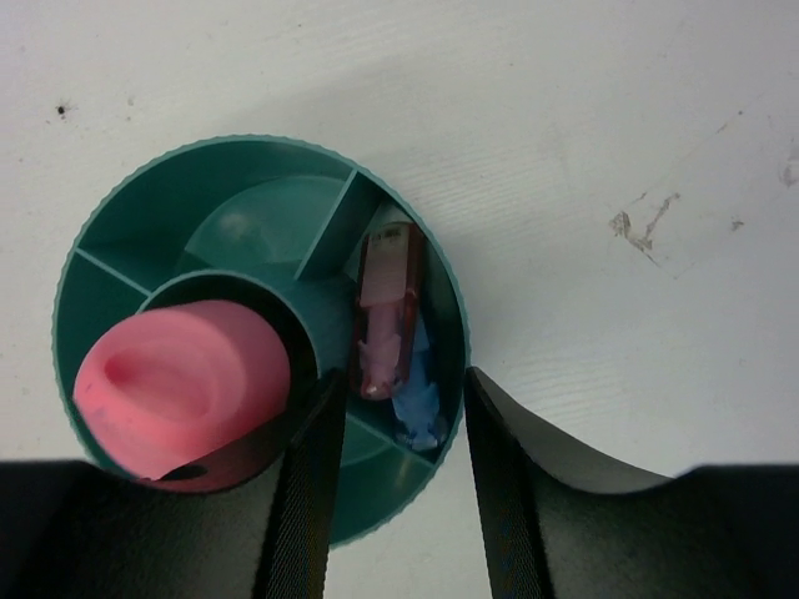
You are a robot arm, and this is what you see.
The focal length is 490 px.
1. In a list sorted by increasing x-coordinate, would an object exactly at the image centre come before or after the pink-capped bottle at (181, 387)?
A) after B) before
A)
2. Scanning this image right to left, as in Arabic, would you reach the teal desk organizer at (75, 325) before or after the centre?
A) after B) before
A)
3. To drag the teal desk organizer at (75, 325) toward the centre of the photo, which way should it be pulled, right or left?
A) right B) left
A)
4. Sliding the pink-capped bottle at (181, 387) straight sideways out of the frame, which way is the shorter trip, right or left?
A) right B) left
B)
